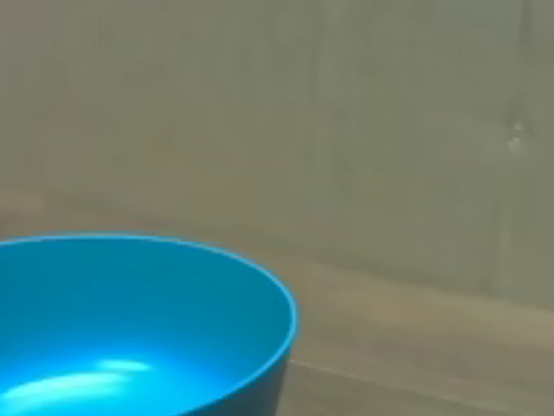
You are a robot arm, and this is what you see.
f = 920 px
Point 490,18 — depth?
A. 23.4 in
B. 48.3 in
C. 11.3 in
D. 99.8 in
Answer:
A
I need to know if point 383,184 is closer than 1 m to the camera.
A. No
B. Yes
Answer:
B
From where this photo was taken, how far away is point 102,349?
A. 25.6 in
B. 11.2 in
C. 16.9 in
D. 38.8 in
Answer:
C
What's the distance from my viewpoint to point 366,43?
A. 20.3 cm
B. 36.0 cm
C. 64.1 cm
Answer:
C
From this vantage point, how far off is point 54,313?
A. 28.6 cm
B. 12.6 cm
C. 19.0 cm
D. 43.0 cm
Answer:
D
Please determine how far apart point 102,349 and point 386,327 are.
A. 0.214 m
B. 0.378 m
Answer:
A
